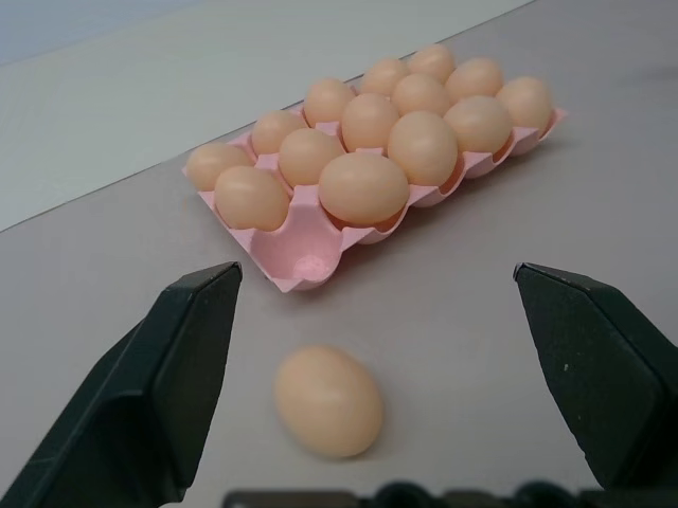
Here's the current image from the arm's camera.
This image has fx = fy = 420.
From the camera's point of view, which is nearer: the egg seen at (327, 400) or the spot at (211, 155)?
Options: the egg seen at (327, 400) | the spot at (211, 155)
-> the egg seen at (327, 400)
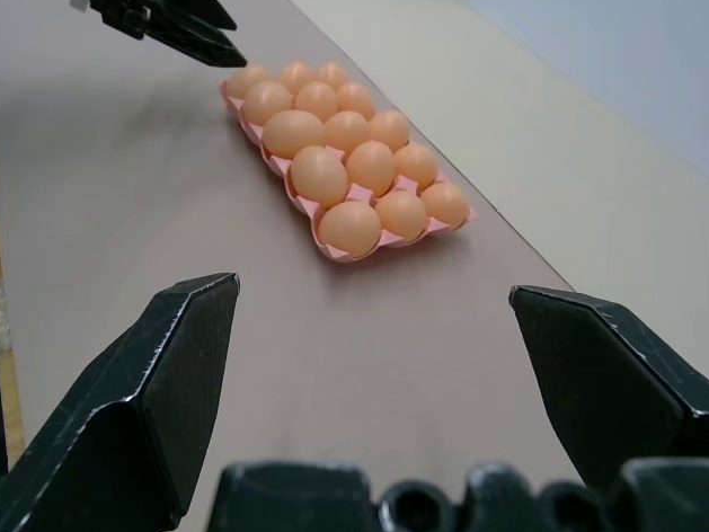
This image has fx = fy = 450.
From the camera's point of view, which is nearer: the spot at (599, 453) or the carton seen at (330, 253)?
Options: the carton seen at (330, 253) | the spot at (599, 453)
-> the spot at (599, 453)
